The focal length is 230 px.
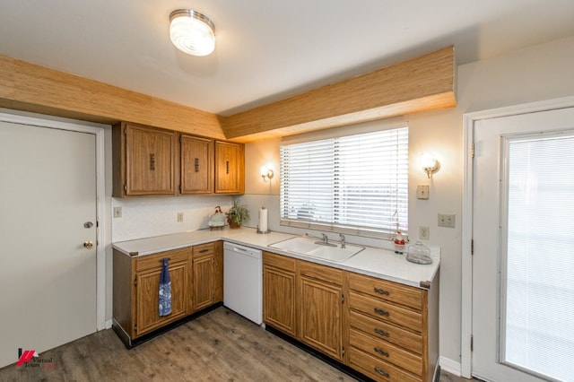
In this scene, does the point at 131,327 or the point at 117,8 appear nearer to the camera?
the point at 117,8

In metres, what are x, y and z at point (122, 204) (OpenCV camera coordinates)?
(-1.86, 0.15, 2.64)

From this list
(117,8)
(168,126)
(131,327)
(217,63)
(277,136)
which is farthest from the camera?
(277,136)

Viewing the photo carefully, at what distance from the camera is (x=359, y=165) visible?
2.50 m

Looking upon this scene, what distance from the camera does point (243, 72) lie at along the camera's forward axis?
1989 millimetres

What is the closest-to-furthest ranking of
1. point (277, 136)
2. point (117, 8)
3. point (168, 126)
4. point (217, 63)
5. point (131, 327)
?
point (117, 8), point (217, 63), point (131, 327), point (168, 126), point (277, 136)

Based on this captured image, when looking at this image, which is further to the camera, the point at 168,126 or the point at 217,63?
the point at 168,126

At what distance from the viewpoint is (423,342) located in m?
1.56

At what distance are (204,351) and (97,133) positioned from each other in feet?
8.06

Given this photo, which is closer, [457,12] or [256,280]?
[457,12]

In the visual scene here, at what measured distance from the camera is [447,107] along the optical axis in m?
1.96

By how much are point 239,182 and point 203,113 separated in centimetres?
109

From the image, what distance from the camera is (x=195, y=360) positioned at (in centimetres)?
207

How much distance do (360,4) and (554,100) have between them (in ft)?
4.91

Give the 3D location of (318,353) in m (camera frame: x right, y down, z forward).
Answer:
(0.29, 1.48, 2.13)

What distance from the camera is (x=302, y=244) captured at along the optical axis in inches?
109

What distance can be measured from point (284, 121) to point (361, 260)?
162 centimetres

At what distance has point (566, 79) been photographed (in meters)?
1.56

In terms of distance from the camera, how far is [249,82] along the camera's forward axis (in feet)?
7.16

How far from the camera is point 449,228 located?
1.99 metres

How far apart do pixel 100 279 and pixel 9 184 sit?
3.87 ft

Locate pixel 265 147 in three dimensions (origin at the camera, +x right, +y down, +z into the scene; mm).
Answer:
(-317, -627, 3373)

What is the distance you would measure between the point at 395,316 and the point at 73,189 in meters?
3.12
